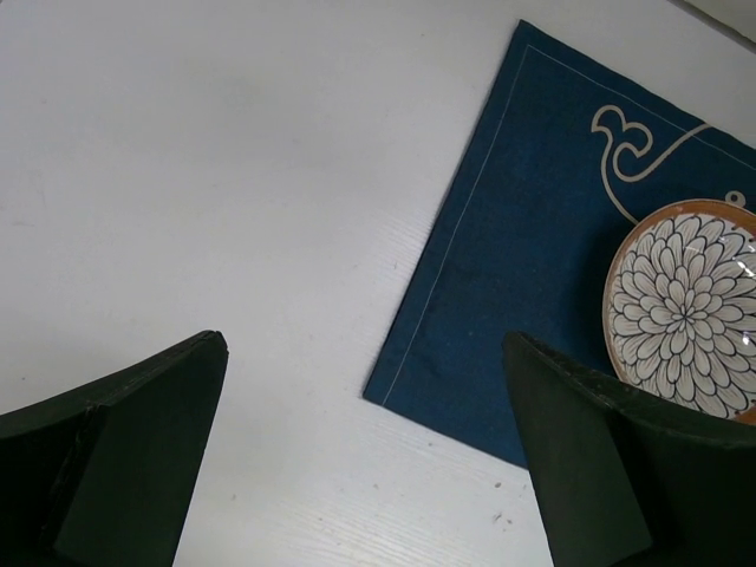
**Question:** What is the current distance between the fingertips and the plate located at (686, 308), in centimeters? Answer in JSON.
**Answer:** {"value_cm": 40}

